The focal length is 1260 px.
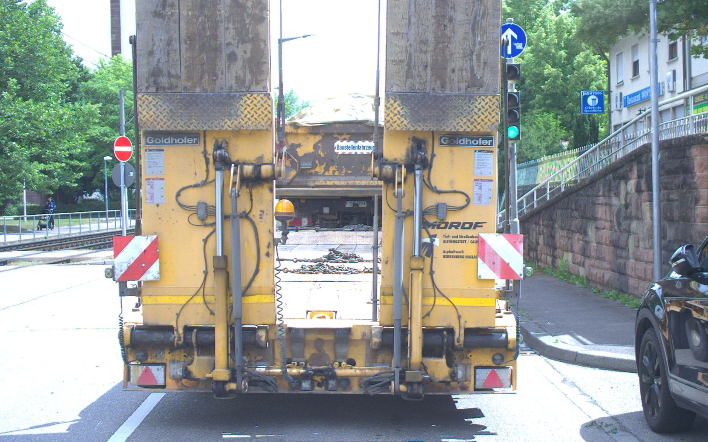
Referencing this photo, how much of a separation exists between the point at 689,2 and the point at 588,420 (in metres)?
8.46

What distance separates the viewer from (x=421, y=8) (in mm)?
7603

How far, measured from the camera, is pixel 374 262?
1209 centimetres

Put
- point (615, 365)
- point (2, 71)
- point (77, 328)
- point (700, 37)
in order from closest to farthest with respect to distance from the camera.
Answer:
1. point (615, 365)
2. point (77, 328)
3. point (700, 37)
4. point (2, 71)

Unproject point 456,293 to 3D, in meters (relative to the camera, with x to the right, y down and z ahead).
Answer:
(0.67, 0.49, 8.04)

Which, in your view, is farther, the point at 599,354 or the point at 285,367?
the point at 599,354

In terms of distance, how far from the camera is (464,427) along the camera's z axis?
8.35 metres

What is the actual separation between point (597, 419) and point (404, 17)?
3043mm

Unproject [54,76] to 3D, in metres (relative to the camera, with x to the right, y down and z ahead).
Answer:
(-13.80, -6.48, 58.68)

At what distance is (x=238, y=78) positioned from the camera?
24.8ft

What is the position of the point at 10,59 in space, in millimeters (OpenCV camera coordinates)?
(-15270, -7012, 56572)

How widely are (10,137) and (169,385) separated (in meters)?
49.0

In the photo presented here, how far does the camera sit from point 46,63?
2236 inches

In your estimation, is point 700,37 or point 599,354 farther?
point 700,37

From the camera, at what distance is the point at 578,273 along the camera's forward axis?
18978mm

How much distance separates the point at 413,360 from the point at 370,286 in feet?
4.92

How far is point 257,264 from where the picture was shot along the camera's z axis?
305 inches

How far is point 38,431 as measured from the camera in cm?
821

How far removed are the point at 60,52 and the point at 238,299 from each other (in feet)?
170

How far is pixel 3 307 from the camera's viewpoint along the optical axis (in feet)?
57.3

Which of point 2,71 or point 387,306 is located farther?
point 2,71

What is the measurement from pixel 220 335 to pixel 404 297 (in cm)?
114

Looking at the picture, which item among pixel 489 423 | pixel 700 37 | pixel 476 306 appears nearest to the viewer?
pixel 476 306
